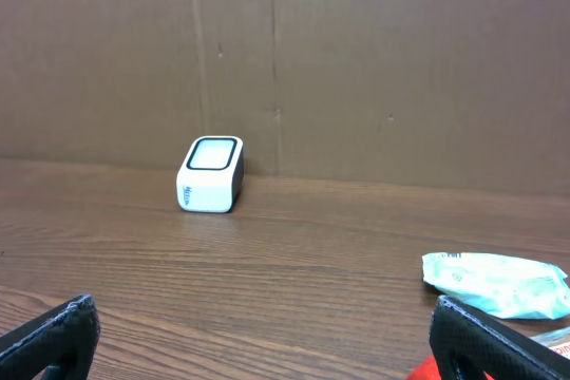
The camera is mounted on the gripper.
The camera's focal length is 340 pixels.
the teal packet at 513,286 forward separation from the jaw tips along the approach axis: 0.187 m
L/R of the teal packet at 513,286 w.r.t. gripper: right
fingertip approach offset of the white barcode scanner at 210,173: 0.418 m
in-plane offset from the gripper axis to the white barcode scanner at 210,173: left 0.084 m and down 0.127 m
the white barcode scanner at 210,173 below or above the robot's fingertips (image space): above
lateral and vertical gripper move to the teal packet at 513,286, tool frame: right 0.239 m and down 0.149 m
